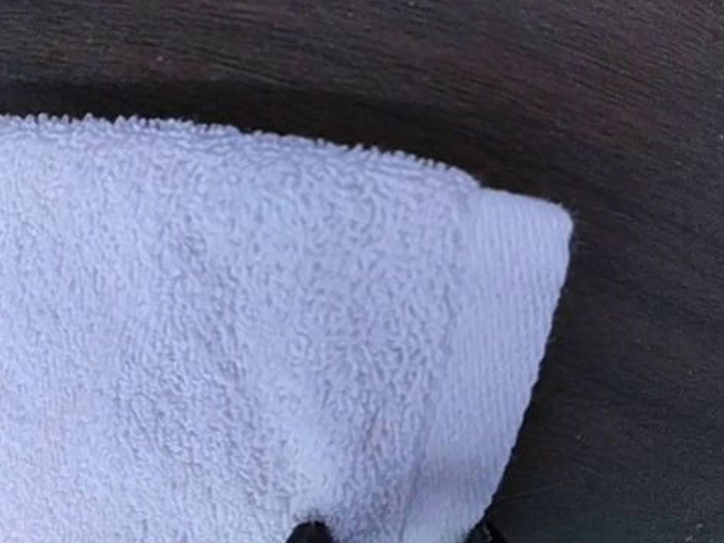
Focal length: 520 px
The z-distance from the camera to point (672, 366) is 0.08 metres.
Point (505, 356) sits 0.08 metres from the camera.
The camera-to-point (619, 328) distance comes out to 0.08 metres.
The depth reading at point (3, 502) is 0.09 metres.
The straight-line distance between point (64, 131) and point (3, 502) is 0.09 metres.
